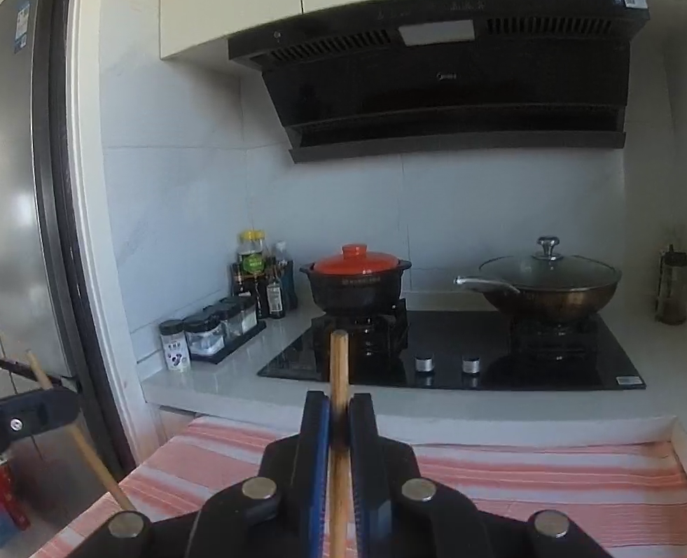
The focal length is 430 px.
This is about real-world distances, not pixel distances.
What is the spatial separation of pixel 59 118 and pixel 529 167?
110.1cm

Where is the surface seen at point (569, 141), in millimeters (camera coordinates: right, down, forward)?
(551, -336, 908)

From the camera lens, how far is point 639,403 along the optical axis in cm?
56.4

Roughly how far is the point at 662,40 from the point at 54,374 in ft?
5.83

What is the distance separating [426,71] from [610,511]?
918 mm

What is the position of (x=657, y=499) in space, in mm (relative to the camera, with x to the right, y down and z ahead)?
(429, 295, 411)

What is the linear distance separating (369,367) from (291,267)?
520mm

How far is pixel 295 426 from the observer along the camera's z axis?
28.23 inches

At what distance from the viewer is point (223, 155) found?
1.16m

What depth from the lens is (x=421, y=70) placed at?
35.12 inches

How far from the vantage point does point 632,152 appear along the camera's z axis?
920mm

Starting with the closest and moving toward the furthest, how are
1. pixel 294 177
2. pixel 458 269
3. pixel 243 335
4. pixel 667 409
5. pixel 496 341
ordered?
pixel 667 409
pixel 496 341
pixel 243 335
pixel 458 269
pixel 294 177

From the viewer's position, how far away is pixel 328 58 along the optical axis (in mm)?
913

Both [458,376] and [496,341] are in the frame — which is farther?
[496,341]

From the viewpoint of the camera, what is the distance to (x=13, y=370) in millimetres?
983

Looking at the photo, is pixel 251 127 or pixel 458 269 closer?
pixel 458 269

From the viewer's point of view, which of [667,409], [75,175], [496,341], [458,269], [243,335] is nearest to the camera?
[667,409]

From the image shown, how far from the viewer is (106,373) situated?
777 mm

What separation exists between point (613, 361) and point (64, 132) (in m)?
1.16

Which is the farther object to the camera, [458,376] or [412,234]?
[412,234]

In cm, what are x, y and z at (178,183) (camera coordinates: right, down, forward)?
(-40.0, -23.4, 98.0)

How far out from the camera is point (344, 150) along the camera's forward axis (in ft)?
3.58

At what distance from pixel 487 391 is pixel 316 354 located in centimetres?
37.7
